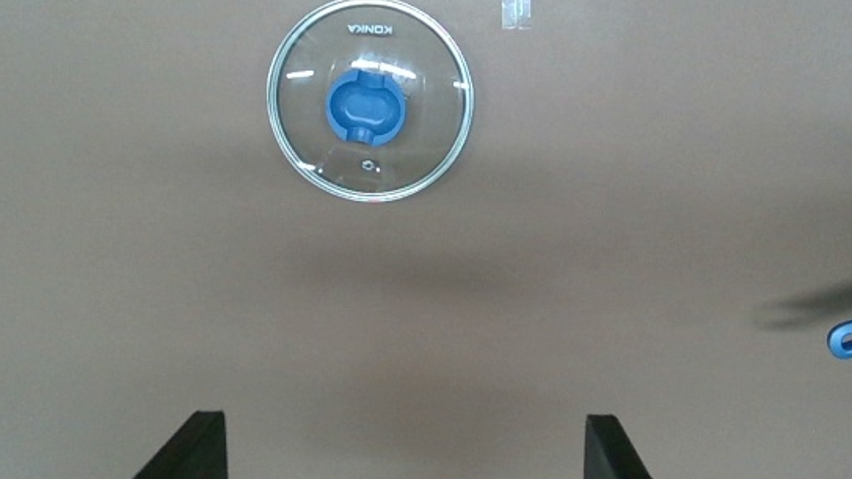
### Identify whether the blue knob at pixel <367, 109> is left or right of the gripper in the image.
left

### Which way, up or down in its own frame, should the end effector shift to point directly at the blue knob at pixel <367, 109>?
up

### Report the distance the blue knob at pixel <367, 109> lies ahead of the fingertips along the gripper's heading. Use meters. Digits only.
0.312

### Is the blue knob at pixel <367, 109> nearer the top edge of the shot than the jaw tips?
yes

